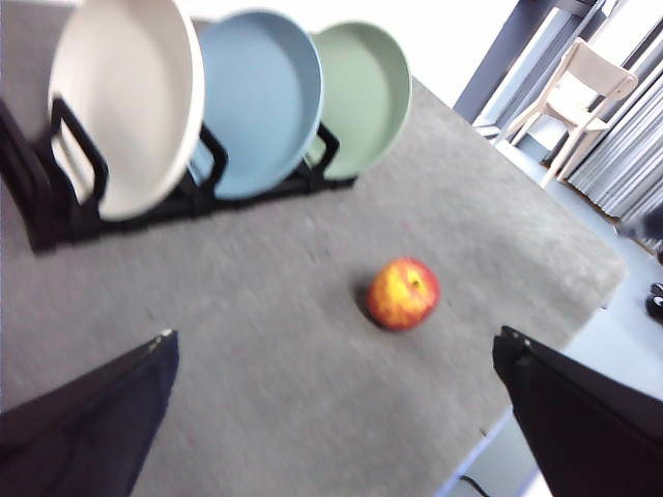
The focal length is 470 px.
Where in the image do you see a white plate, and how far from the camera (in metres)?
(128, 99), 0.444 metres

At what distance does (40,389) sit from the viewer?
12.99 inches

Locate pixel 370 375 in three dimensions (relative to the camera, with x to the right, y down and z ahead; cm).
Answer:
(3.0, 12.1, 45.2)

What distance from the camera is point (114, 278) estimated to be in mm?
415

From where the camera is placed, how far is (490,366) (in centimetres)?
53.6

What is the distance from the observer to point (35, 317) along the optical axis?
1.190ft

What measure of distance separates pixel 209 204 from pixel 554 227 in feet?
2.11

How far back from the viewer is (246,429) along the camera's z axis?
367 mm

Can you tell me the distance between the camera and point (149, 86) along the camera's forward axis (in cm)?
42.8

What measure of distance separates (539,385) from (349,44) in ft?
1.90

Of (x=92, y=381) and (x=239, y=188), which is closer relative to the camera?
(x=92, y=381)

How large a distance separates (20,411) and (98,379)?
1.6cm

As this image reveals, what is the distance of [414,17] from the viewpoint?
1.22 metres

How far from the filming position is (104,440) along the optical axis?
96 mm

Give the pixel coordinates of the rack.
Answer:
[62,206]

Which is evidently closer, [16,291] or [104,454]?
[104,454]

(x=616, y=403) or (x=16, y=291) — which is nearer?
(x=616, y=403)

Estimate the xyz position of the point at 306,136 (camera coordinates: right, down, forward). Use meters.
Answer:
(-0.033, -0.113, 0.468)

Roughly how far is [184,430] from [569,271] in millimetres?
651
